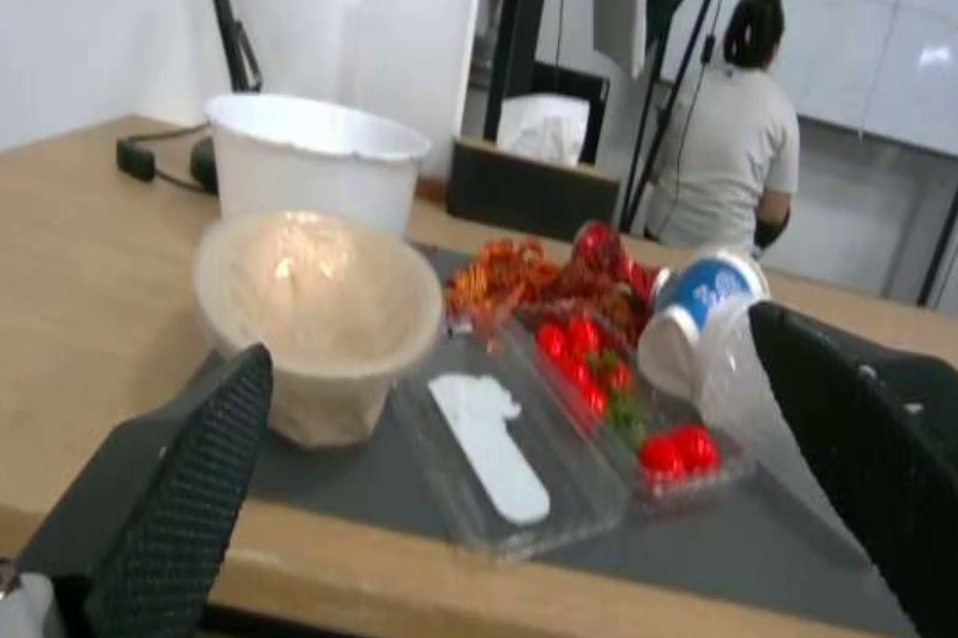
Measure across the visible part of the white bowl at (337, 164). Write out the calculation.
Actual size ~ 18.0 cm
Edge pixels: (215, 152), (416, 172)
Size in pixels = sqrt((416 - 215)**2 + (172 - 152)**2) = 202 px
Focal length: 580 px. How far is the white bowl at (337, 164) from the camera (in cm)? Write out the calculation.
Distance = focal length * actual size / size in pixels = 580 * 18.0 / 202 = 51.7 cm
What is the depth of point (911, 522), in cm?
7.6
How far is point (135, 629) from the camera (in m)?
0.071
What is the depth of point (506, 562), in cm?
29.0
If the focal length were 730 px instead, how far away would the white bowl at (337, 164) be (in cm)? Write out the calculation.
Distance = focal length * actual size / size in pixels = 730 * 18.0 / 202 = 65.0 cm
